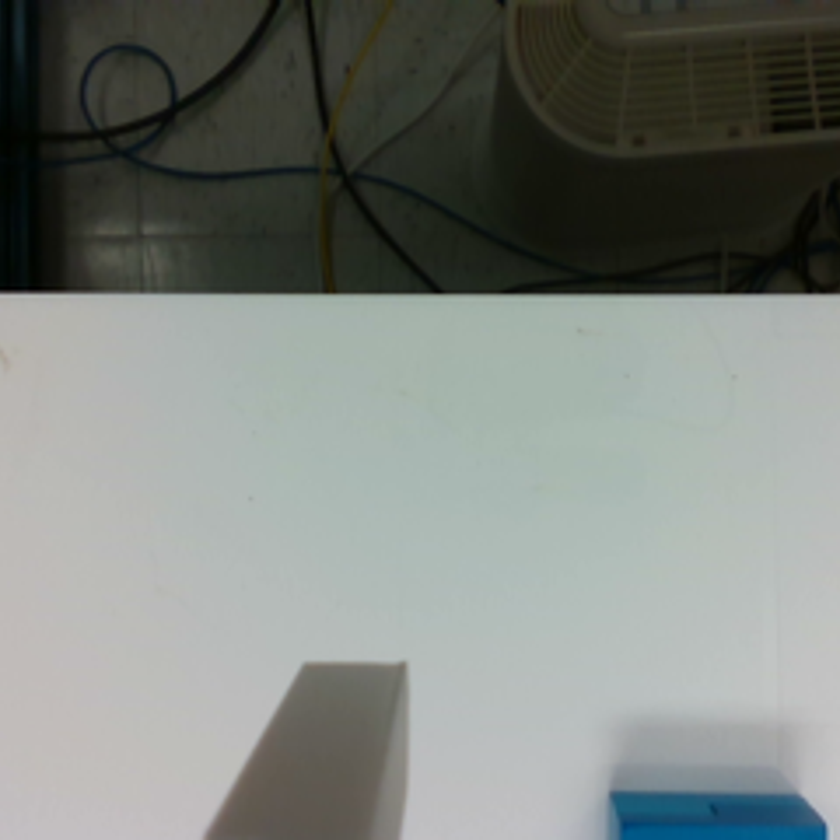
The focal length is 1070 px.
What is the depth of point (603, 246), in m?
1.255
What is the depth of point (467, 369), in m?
0.406
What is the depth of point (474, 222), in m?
1.299
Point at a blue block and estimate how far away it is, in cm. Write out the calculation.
Pixel: (638, 813)
Opposite edges: (614, 815), (817, 815)
Span in pixels = 817 - 614 = 203 px
True span ≈ 7.3 cm
Depth = focal length * true span / span in pixels = 1070 * 7.3 / 203 = 38.5 cm
